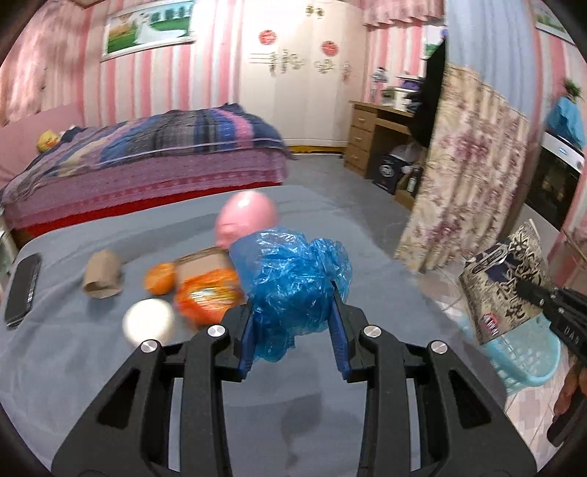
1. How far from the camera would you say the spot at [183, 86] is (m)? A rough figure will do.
Roughly 2.14 metres
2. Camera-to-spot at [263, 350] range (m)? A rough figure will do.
Roughly 0.10 metres
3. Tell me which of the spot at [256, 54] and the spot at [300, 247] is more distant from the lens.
The spot at [256, 54]
